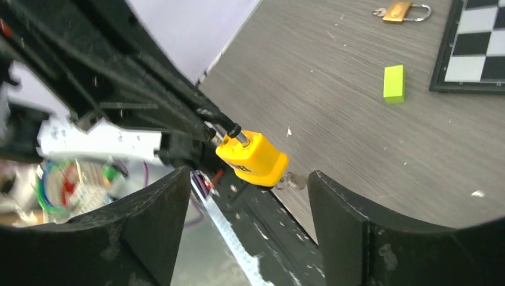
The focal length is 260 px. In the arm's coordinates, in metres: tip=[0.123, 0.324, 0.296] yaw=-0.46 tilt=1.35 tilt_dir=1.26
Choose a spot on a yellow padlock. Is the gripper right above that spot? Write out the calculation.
Yellow padlock: pixel (258, 163)
Going straight down, the gripper lands at: (359, 224)
Offset right in the picture ≈ -0.008 m
Offset up in the picture ≈ 0.015 m
Picture right, in the arm's axes = (cos(yaw), sin(yaw)) = (cos(-0.46), sin(-0.46)) = (0.896, -0.444)
Picture up, in the arm's axes = (-sin(yaw), cos(yaw)) = (0.444, 0.896)
Move = offset right · picture right + offset up · picture up = -0.008 · (0.896, -0.444) + 0.015 · (0.444, 0.896) = (-0.001, 0.017) m
Target = tip + move = (0.123, 0.324) + (-0.001, 0.017) = (0.122, 0.341) m
Length of the move = √((-0.001)² + 0.017²) = 0.017 m
Lined up (within 0.02 m)? 0.017 < 0.02, so yes
